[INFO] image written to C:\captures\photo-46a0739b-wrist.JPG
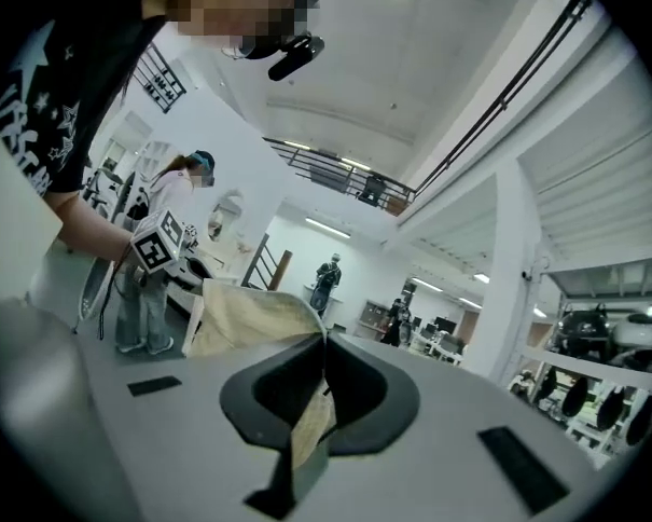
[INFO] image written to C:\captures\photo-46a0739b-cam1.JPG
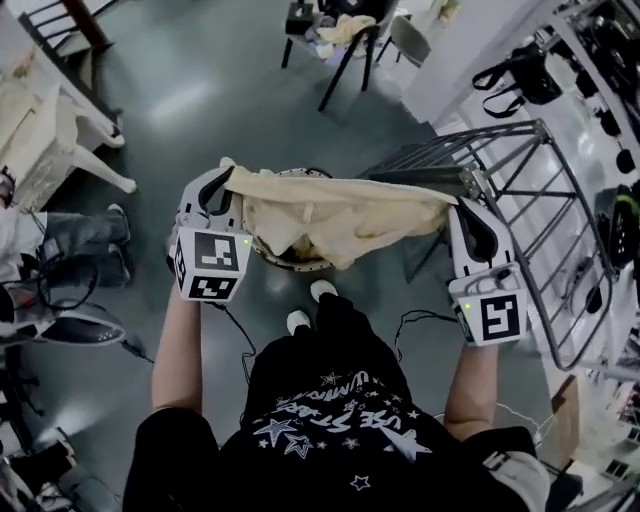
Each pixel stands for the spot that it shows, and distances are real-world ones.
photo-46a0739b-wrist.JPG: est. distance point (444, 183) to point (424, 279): 3.74 m
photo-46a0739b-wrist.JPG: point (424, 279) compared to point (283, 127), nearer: point (424, 279)
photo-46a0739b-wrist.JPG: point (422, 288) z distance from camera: 4.72 m
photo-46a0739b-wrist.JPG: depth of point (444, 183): 1.52 m
